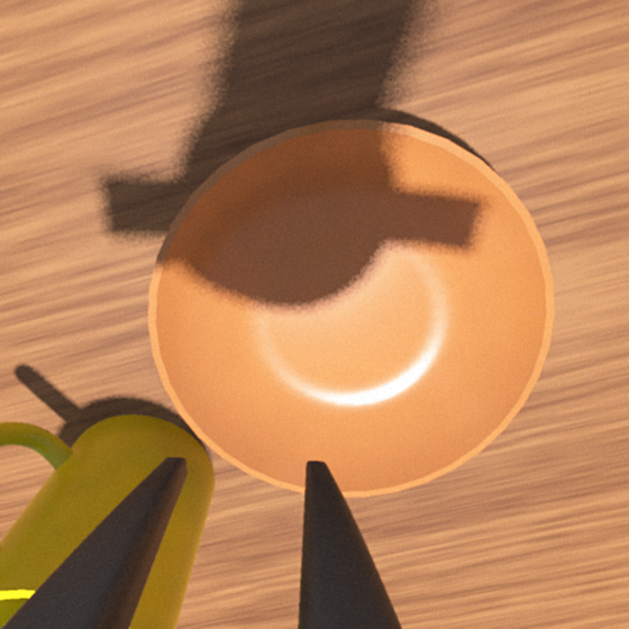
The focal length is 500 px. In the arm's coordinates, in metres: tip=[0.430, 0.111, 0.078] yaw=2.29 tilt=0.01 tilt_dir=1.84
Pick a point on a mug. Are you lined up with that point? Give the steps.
Mug: at (92, 495)
Going straight down, the gripper lands at: (282, 290)
Error right in the image ≈ -0.069 m
Error up in the image ≈ -0.066 m
Image right, in the arm's axes = (cos(yaw), sin(yaw)) = (cos(2.29), sin(2.29)) = (-0.659, 0.752)
Image up, in the arm's axes = (-sin(yaw), cos(yaw)) = (-0.752, -0.659)
Move = error right × image right + error up × image up = -0.069 × (-0.659, 0.752) + (-0.066) × (-0.752, -0.659) = (0.095, -0.008) m
New position = tip + move = (0.430, 0.111) + (0.095, -0.008) = (0.525, 0.103) m
Length of the move = √(0.095² + (-0.008)²) = 0.095 m
Lined up (within 0.02 m)? 0.095 ≥ 0.02, so no
